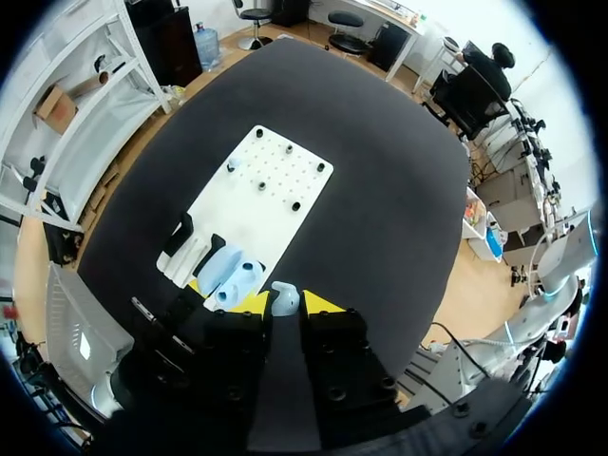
<question>distance from camera to pixel (x=259, y=85) in cm? No need to be exact.</question>
<answer>36 centimetres</answer>
<question>So how far away from us is pixel (x=248, y=208) in this picture in cm? No need to be exact.</question>
<answer>29 centimetres</answer>
<question>Less than 60 centimetres from the camera: is that where pixel (x=208, y=154) is?</question>
<answer>Yes</answer>
<question>Check if pixel (x=287, y=385) is closer to camera than pixel (x=392, y=324).</question>
<answer>Yes</answer>
<question>What is the distance between the camera and pixel (x=241, y=147) in cm? No need to be exact.</question>
<answer>32 centimetres</answer>
<question>What depth would a depth sensor at the camera report for pixel (x=293, y=250) in cm? No need to be exact.</question>
<answer>29 centimetres</answer>
<question>How far is it from pixel (x=259, y=85) over to pixel (x=287, y=385) in cm? No need to be exact.</question>
<answer>58 centimetres</answer>
